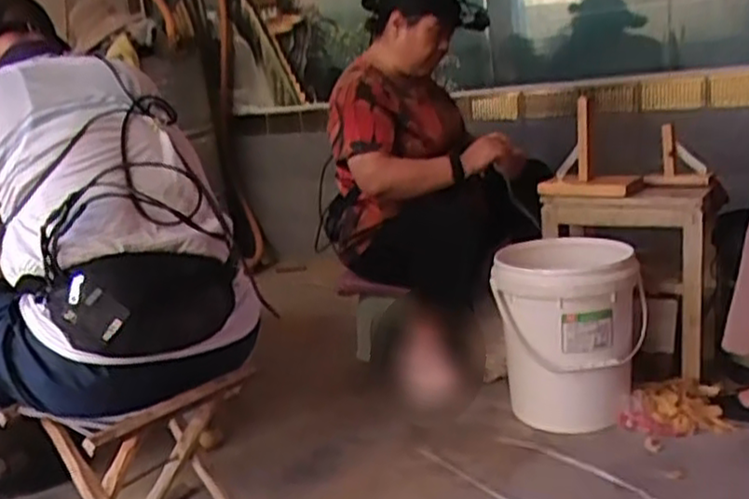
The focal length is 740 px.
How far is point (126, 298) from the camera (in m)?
1.005
